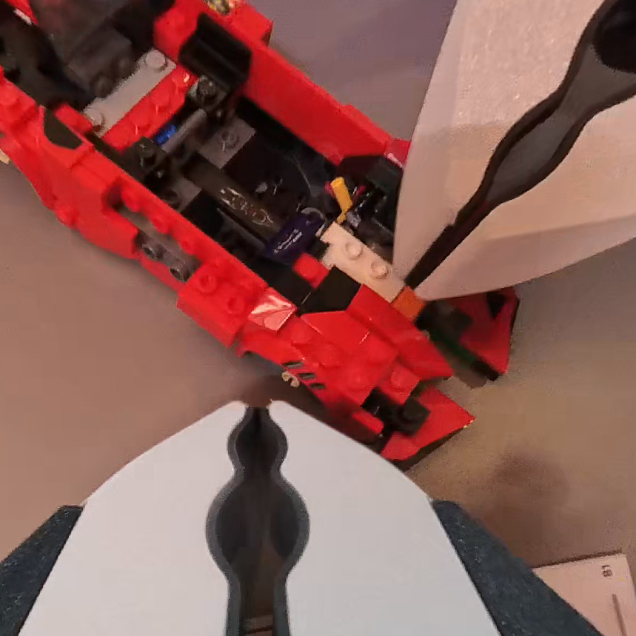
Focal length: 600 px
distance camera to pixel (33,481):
12.7 cm
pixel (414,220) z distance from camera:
13.4 cm
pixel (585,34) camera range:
12.0 cm
